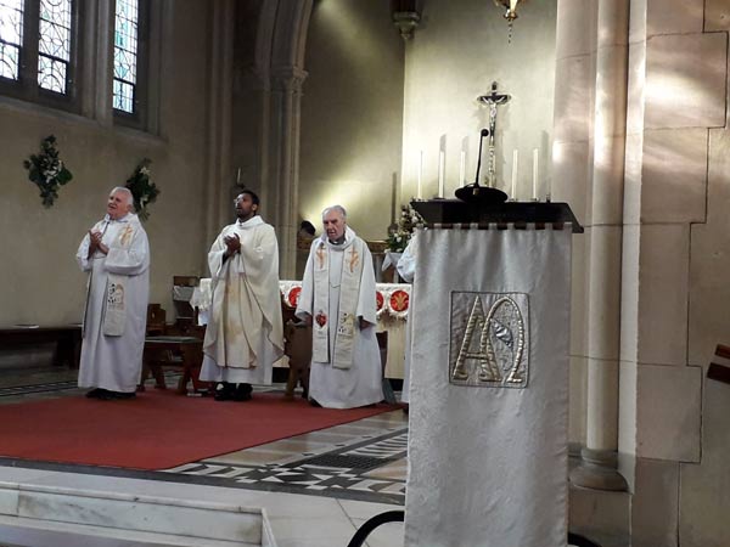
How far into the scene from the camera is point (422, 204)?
313cm

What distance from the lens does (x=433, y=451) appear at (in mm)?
3104

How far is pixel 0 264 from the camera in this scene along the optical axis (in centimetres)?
1050

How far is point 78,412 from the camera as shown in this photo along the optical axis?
7395 mm

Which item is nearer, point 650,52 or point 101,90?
point 650,52

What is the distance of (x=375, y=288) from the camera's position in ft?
28.4

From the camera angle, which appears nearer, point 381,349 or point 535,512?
point 535,512

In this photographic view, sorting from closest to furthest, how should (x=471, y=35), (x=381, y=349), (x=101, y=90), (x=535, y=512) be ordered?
1. (x=535, y=512)
2. (x=381, y=349)
3. (x=101, y=90)
4. (x=471, y=35)

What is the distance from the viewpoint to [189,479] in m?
4.86

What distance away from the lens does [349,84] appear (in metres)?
15.0

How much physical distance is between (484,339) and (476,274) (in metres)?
0.20

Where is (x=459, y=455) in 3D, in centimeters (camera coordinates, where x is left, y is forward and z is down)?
(-28, 308, 54)

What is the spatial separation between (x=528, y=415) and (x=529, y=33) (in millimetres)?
11636

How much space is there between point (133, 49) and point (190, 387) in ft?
17.7

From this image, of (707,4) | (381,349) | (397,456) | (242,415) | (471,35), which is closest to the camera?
(707,4)

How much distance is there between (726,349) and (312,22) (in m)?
12.7

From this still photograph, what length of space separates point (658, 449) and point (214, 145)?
37.4 ft

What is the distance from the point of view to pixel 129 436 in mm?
6223

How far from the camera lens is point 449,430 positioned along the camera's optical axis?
3094 millimetres

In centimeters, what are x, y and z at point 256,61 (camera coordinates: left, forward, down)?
(154, 1452, -299)

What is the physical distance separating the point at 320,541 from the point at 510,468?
1.09 metres

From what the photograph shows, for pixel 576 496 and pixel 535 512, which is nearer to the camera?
pixel 535 512

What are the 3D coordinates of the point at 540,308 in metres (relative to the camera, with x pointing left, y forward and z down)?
(-0.52, 3.05, 0.10)
